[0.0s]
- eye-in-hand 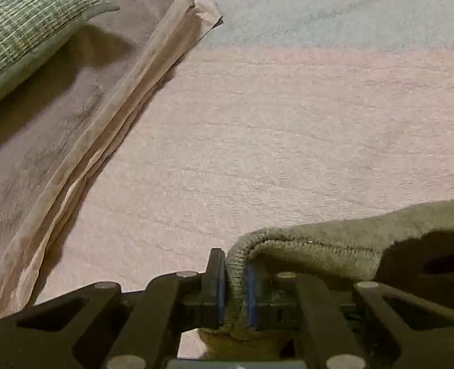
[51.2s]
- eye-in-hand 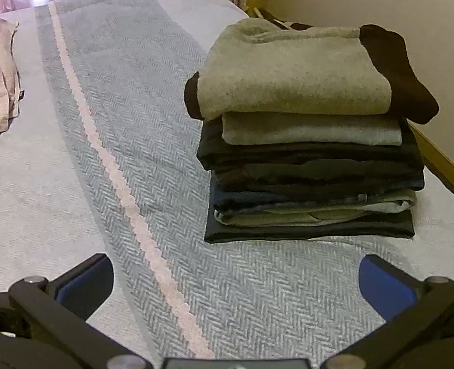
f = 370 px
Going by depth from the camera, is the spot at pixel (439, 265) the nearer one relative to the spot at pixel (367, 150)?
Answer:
No
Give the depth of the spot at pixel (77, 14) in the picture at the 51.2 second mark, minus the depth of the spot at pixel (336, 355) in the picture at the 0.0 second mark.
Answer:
0.923 m
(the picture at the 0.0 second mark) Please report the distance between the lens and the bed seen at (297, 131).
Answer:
About 0.428 m
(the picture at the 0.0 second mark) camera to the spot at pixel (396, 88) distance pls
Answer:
About 0.419 m
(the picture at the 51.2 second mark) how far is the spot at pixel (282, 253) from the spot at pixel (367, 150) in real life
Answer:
About 0.179 m
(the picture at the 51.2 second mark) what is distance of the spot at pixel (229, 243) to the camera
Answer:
About 0.509 m
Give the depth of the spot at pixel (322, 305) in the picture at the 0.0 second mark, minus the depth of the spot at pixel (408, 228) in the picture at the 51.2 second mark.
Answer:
-0.438 m
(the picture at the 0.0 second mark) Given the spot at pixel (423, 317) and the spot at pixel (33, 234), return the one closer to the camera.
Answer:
The spot at pixel (423, 317)
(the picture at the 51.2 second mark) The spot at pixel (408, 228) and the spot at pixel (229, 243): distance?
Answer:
About 0.276 m
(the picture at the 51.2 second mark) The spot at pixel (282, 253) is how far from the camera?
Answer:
About 0.503 m
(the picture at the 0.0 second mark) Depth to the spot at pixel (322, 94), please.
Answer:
About 0.450 m
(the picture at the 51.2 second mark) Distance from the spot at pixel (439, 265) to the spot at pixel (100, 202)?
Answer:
About 0.528 m
